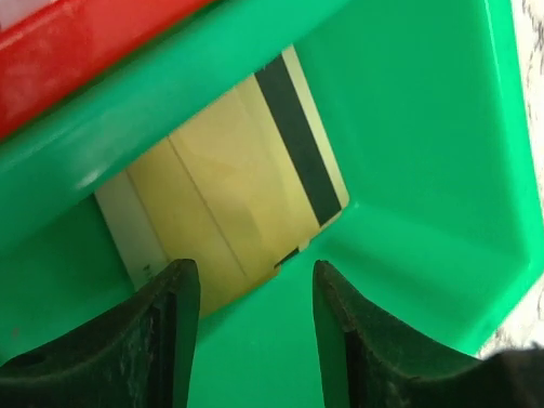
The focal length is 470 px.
With the spot at [170, 315] set to zero depth, the spot at [156, 183] sits at four centimetres.
With the spot at [464, 56] set to zero depth, the spot at [183, 175] sits at three centimetres.
With the spot at [43, 99] set to zero depth, the spot at [494, 170] sits at eight centimetres.
The spot at [494, 170] lies at a distance from the spot at [109, 11] of about twelve centimetres.
The image puts the spot at [109, 11] at a depth of six centimetres.
The distance from the spot at [183, 175] to the spot at [170, 315] is five centimetres.
In the real scene, the spot at [43, 99] and the spot at [156, 183] are separated by nine centimetres, point to point.
